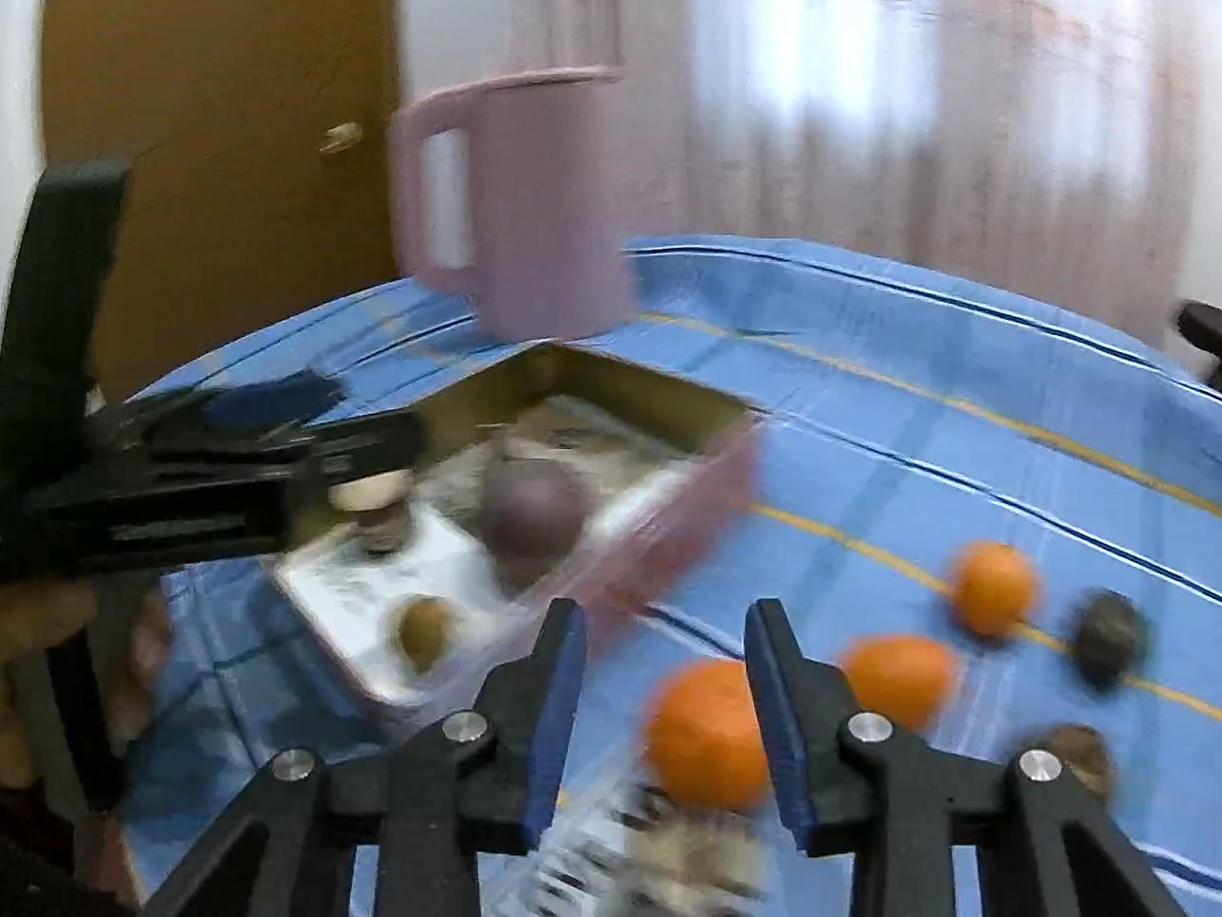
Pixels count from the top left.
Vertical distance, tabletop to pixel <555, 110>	17.4 cm
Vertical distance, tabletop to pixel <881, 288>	4.8 cm
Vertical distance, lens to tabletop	16.9 cm
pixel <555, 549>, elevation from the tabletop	2.3 cm
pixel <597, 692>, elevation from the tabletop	0.0 cm
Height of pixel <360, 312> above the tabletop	2.4 cm
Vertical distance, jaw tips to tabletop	6.5 cm
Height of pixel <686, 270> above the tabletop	2.7 cm
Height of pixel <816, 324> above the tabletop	1.8 cm
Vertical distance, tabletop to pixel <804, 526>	0.0 cm
